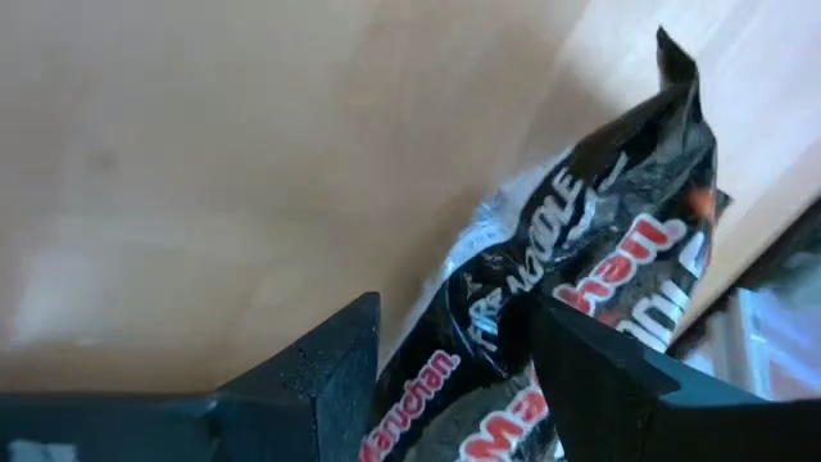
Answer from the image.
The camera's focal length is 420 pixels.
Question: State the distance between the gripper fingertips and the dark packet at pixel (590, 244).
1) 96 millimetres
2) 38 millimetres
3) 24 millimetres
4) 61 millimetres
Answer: 2) 38 millimetres

